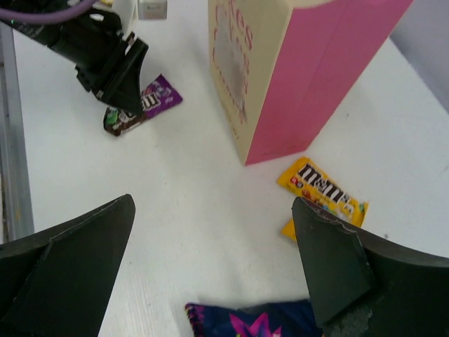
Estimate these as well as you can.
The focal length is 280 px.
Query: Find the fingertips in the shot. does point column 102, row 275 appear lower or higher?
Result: lower
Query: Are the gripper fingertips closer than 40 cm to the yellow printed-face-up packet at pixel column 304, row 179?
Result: yes
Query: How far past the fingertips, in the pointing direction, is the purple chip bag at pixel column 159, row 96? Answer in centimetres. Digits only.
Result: 31.2
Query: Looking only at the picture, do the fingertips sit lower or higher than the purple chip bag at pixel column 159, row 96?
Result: lower
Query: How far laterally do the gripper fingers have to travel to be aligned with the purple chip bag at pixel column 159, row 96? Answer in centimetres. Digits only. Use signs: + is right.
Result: -10.7
